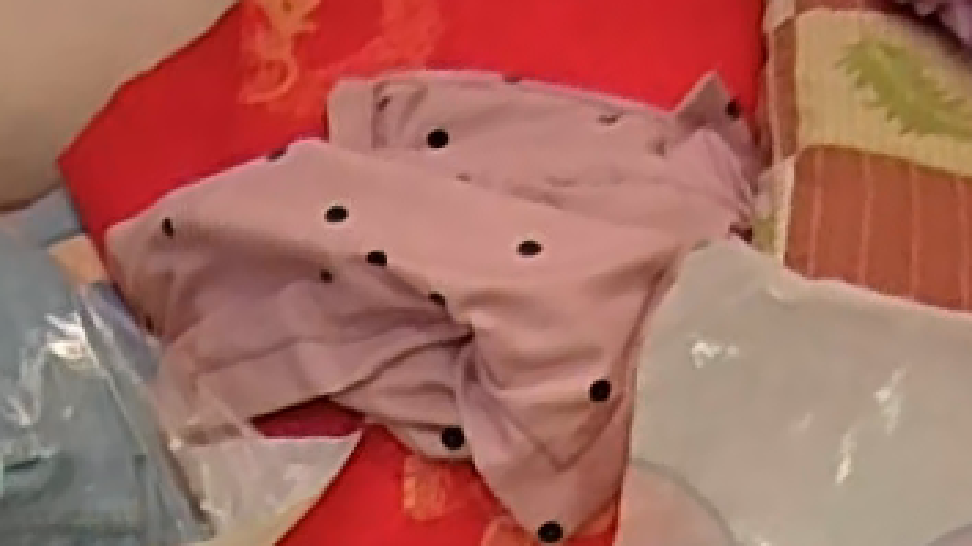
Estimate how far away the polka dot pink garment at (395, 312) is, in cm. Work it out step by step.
Opposite edges: (109, 229), (743, 229)
Physical size ≈ 38.9 cm
Size in the image = 743 − 109 = 634 px
Focal length ≈ 1530 px
Depth = focal length × physical size ÷ size in the image = 1530 × 38.9 ÷ 634 = 93.9 cm
